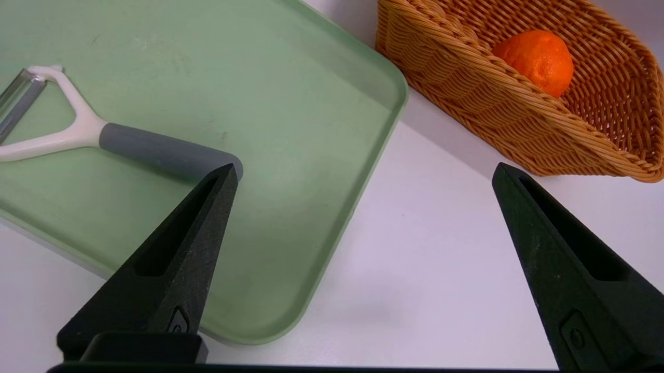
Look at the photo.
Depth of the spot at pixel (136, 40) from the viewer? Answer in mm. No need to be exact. 249
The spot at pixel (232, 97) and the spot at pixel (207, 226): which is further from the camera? spot at pixel (232, 97)
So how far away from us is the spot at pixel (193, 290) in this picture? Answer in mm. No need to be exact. 83
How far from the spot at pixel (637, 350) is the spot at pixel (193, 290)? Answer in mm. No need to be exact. 93
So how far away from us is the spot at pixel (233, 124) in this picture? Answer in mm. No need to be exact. 250
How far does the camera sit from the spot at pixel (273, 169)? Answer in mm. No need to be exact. 247
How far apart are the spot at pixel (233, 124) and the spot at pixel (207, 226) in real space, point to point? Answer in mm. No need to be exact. 172
